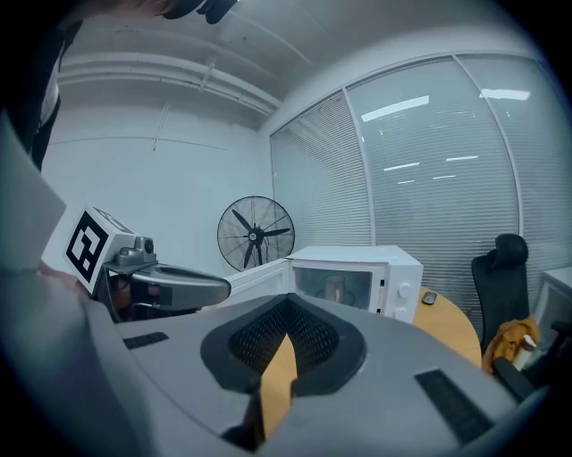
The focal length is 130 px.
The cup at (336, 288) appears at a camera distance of 47 cm.
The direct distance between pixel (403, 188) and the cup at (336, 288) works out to 80 cm.
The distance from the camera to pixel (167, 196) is 107 cm.
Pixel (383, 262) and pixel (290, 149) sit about 149 cm from each other.
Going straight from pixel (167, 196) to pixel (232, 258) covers 92 cm.
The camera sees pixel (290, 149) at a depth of 142 cm.
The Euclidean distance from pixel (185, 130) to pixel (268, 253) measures 175 cm.
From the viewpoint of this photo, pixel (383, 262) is 34 cm away.
